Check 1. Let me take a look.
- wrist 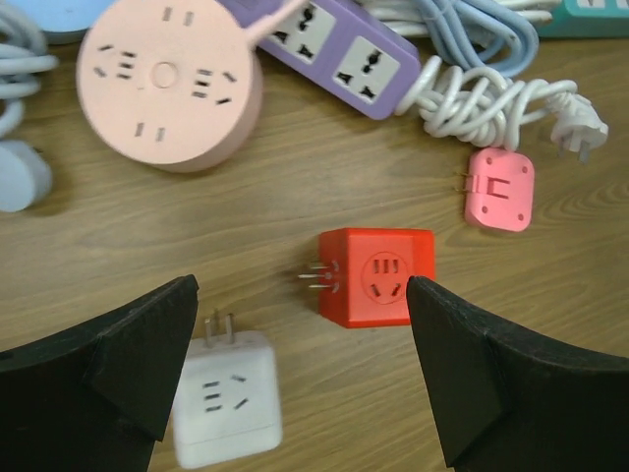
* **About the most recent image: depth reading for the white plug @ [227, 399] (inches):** 8
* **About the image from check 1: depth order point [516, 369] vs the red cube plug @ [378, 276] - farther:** red cube plug @ [378, 276]
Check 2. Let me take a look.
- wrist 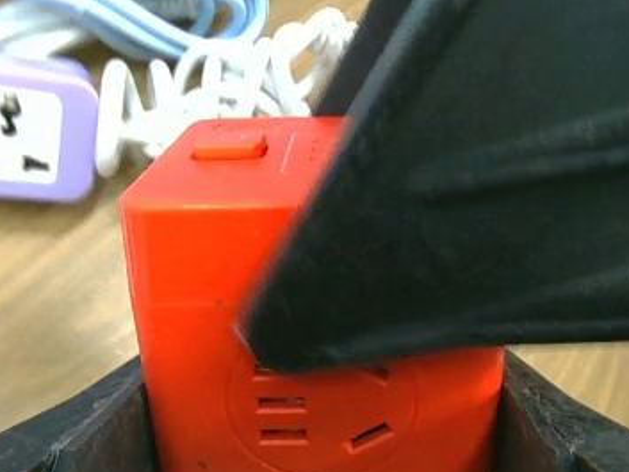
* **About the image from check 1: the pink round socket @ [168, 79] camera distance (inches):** 8
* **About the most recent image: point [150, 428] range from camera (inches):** 5
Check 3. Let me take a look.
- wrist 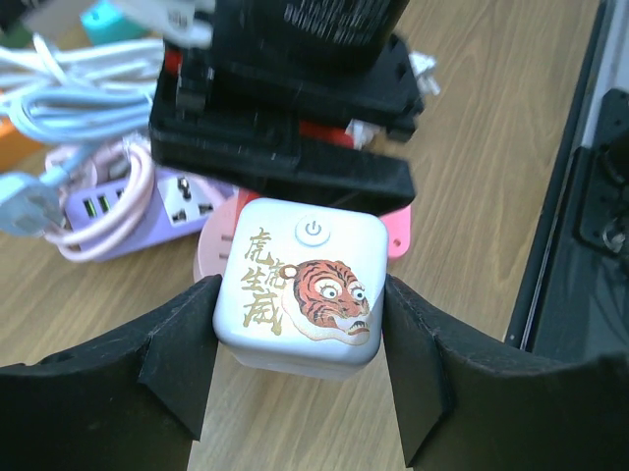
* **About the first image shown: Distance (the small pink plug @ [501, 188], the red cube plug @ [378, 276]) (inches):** 6
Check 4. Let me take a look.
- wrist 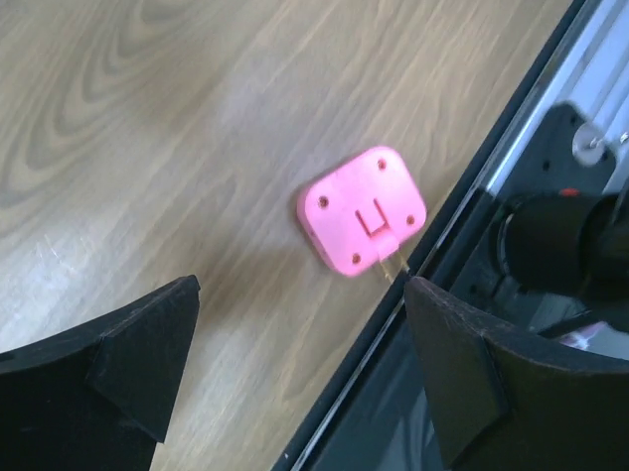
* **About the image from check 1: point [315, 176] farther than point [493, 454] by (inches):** 8
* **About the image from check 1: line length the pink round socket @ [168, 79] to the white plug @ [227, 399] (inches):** 7
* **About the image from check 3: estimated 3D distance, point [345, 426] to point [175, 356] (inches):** 8
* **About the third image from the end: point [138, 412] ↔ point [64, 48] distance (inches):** 9
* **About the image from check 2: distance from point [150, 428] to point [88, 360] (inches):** 7
